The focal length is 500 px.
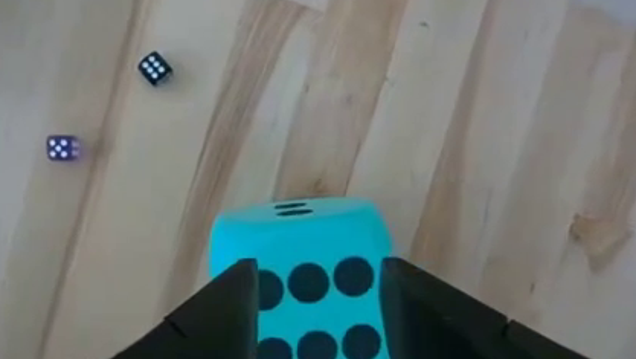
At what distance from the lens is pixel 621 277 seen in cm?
31.2

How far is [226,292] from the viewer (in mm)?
85

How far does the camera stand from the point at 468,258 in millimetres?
298

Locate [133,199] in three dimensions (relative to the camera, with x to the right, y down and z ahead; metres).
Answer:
(-0.103, 0.011, 0.267)

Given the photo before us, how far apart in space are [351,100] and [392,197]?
0.060 m

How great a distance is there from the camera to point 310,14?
275 mm

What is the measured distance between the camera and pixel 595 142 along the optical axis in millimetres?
304

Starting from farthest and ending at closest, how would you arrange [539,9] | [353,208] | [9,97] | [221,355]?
[539,9], [9,97], [353,208], [221,355]

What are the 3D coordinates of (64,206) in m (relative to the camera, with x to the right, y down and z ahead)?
(-0.140, 0.015, 0.262)

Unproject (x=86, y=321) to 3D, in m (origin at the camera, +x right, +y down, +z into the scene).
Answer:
(-0.131, 0.080, 0.267)

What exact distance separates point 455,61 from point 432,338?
23.5 centimetres

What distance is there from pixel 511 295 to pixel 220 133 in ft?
0.645

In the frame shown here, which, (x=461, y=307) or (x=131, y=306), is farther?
(x=131, y=306)

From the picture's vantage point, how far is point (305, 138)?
279 mm

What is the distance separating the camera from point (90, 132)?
0.261 m

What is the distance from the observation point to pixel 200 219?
0.273 metres

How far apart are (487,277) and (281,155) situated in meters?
0.142

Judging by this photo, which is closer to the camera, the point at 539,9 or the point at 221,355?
the point at 221,355

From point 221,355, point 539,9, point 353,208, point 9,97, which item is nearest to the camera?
point 221,355

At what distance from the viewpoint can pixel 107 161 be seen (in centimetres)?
26.4

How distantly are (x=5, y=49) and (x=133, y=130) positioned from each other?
3.15 inches

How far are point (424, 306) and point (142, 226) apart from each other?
0.219m

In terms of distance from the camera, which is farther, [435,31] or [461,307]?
[435,31]
